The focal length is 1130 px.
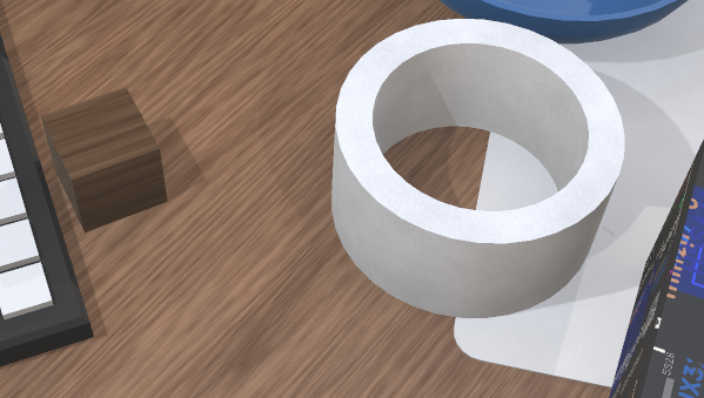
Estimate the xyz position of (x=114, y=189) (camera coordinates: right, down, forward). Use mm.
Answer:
(-84, -3, 405)

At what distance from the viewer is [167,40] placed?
474 millimetres

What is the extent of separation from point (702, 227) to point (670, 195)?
10.4 cm

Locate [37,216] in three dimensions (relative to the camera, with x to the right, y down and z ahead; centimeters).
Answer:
(-11.0, 0.6, 40.3)

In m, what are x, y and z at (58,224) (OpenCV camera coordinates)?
(-0.103, 0.009, 0.403)

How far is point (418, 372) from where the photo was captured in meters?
0.389

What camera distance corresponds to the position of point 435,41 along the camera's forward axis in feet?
1.357

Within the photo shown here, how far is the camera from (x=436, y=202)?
0.371 metres

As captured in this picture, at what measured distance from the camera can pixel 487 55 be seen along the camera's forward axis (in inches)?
16.49

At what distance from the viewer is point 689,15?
0.497m

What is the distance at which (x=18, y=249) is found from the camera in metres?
0.391

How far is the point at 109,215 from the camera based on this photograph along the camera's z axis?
0.415m

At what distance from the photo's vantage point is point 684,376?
1.004ft
